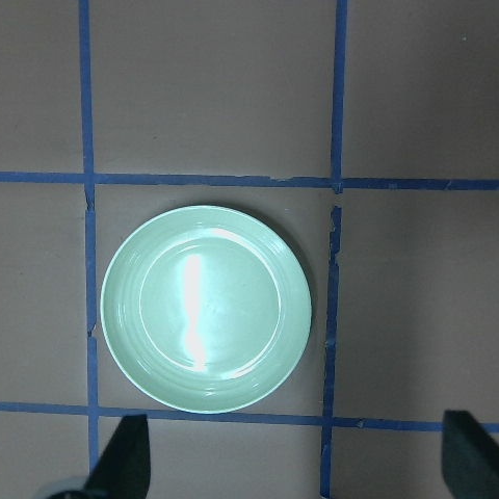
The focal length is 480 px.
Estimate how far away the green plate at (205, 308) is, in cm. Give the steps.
True size ~ 20.7 cm
Edge pixels: (103, 326), (309, 292)
Size in the image = sqrt((309 - 103)**2 + (326 - 292)**2) = 209 px
Depth = focal length * true size / size in the image = 480 * 20.7 / 209 = 47.5 cm
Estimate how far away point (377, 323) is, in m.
0.479
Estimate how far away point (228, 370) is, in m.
0.490
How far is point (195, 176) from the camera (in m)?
0.470
